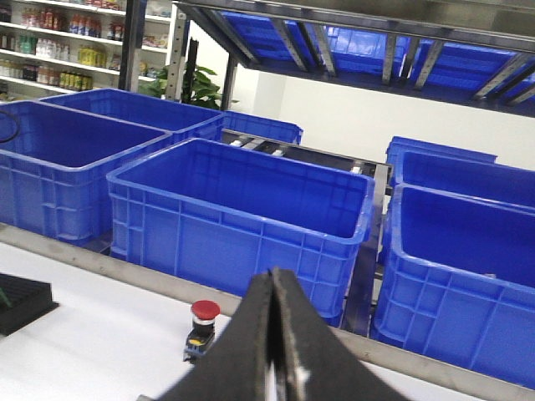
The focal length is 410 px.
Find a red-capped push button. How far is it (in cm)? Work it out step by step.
Position in the image: (205, 309)
Opposite edges: (191, 310), (220, 310)
Span in the image = 220 − 191 = 29 px
Real span ≈ 3.7 cm
Depth = focal length × real span ÷ span in the image = 410 × 3.7 ÷ 29 = 52.3 cm
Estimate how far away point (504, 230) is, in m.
0.81
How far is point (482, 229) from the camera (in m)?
0.82
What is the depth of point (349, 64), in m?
2.25
